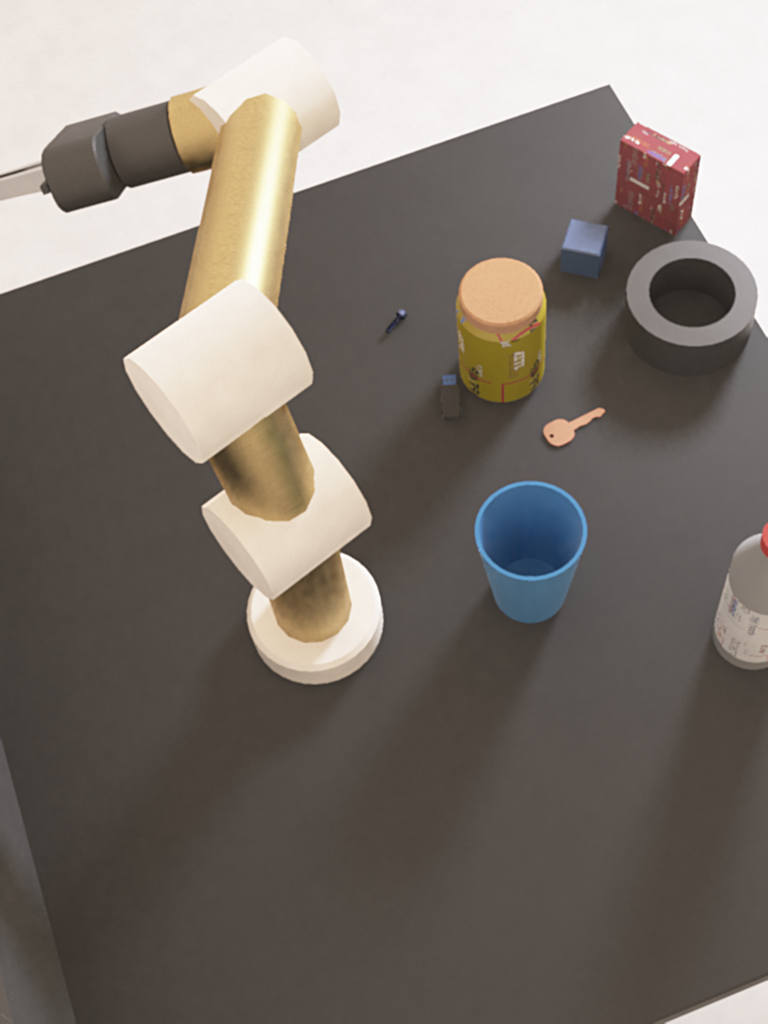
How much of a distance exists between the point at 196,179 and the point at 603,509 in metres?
1.436

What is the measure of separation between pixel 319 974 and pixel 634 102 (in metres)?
1.798

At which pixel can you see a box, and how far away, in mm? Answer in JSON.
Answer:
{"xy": [657, 178], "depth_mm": 1370}

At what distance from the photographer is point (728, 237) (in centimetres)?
237.1

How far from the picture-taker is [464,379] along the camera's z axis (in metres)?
1.345

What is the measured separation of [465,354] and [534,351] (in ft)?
0.197

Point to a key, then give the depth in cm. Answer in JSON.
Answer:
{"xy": [567, 429], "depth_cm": 132.4}

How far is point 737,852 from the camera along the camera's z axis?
114.0 centimetres

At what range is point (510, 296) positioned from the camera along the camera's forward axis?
4.111ft

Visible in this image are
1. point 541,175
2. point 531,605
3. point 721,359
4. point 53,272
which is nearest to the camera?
point 531,605

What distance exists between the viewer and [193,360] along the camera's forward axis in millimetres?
934

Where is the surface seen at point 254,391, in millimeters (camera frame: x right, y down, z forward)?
(-82, -76, 949)

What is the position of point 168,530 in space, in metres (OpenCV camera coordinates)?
(-0.188, 0.016, 1.310)

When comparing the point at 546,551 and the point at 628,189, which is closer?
the point at 546,551

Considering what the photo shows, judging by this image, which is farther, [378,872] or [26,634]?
[26,634]

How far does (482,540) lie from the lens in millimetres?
1182

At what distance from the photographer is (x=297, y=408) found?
1.359 meters

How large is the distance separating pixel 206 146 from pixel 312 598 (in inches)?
14.63

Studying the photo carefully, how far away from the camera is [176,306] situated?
1424 mm
